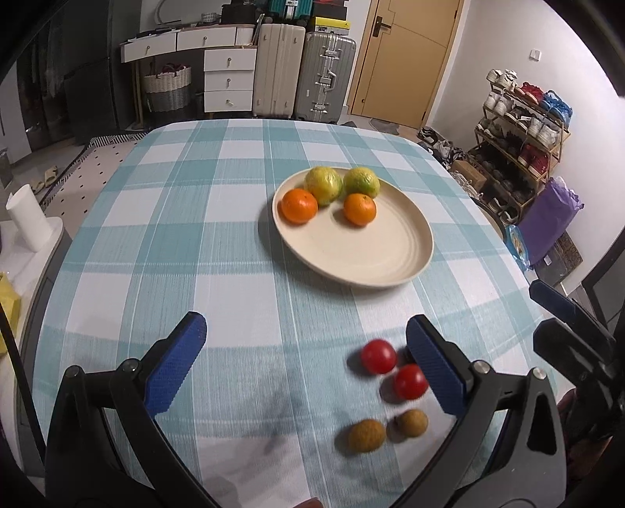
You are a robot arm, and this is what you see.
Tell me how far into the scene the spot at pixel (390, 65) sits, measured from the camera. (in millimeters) 1794mm.
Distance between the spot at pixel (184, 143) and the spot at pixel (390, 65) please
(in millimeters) 2394mm.
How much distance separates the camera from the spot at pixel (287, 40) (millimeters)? 1160mm.
